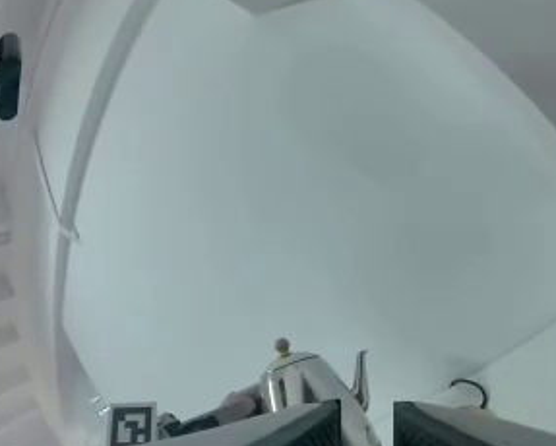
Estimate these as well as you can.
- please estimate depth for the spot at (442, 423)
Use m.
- I'd say 0.065 metres.
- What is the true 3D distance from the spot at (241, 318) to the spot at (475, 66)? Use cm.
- The distance is about 67.9 centimetres.
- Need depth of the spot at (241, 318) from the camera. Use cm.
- Estimated at 70.0 centimetres.
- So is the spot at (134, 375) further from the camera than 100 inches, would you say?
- No.
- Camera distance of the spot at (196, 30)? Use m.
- It's about 0.709 metres away.
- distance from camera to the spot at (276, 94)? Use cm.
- About 57.6 centimetres.
